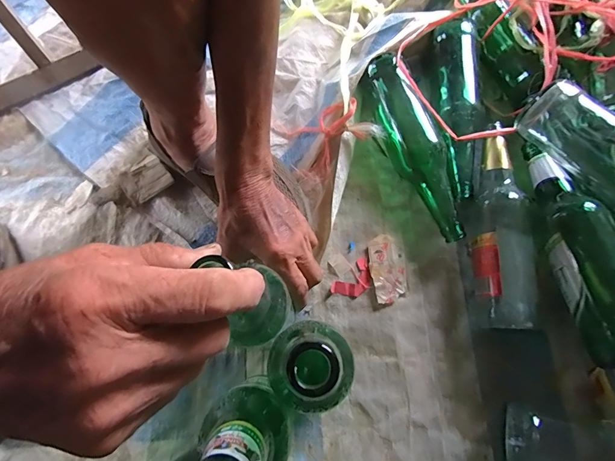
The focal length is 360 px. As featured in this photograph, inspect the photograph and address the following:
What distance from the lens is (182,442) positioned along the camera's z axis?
0.396 metres

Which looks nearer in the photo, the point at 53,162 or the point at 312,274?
the point at 312,274

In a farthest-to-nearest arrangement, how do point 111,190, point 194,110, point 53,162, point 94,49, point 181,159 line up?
point 53,162
point 111,190
point 181,159
point 194,110
point 94,49

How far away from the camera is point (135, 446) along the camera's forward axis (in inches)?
15.59

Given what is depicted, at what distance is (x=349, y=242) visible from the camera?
462 mm

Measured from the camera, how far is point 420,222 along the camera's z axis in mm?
478

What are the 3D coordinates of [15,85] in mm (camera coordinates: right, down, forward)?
(-439, -218, 542)

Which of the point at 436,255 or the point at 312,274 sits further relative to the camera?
the point at 436,255

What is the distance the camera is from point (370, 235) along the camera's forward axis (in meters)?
0.466

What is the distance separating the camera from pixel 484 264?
0.413m

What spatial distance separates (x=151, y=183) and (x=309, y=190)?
0.215 meters

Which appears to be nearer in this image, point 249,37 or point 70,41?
point 249,37

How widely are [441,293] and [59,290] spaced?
417 millimetres

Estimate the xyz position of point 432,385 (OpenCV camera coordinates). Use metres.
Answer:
(0.145, 0.180, 0.418)

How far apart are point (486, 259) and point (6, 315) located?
1.378ft

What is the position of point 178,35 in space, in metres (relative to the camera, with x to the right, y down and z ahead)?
(-0.094, -0.141, 0.261)

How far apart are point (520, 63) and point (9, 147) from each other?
0.765 meters

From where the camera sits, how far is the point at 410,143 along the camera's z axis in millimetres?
493

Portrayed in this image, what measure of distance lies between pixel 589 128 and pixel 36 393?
1.852 feet

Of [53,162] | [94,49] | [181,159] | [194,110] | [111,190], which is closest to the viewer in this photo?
[94,49]

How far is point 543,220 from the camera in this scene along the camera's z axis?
41.6 centimetres

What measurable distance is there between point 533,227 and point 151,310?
0.431 meters

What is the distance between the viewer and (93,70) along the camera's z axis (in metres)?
0.575
